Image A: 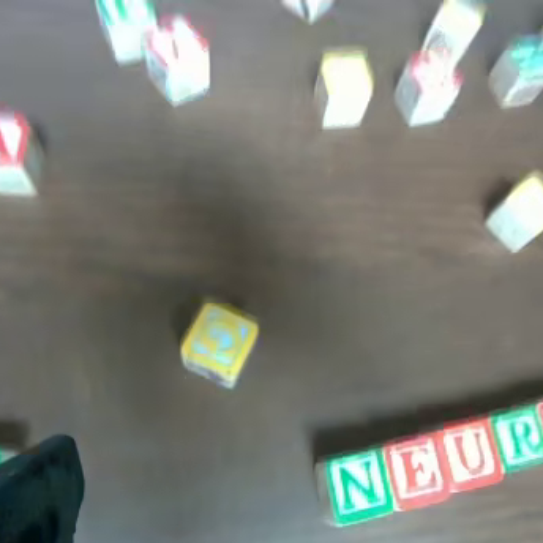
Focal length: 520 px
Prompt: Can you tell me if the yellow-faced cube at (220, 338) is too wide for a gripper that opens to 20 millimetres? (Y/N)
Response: Y

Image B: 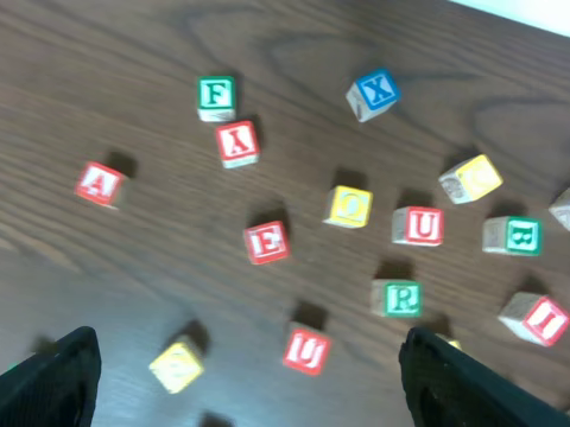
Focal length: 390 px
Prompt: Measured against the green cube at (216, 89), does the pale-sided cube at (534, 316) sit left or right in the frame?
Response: right

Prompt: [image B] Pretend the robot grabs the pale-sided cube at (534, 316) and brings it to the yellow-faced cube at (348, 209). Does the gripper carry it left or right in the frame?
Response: left

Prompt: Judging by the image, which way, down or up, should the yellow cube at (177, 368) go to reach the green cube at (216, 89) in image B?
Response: up

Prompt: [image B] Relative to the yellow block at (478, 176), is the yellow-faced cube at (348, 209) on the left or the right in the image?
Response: left

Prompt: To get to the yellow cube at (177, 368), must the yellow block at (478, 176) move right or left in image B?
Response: left

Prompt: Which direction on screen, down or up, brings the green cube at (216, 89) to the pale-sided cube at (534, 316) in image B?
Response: down

